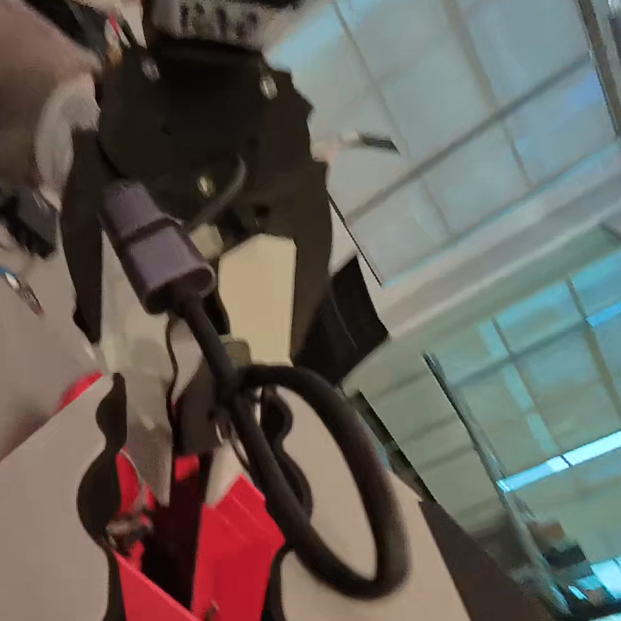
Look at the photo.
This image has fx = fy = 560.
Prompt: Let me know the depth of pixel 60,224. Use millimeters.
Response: 178 mm

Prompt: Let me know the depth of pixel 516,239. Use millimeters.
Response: 5575 mm

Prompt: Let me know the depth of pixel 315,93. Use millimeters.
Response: 5028 mm

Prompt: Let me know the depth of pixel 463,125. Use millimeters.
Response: 5303 mm

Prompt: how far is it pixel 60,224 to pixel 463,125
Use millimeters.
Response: 5406 mm

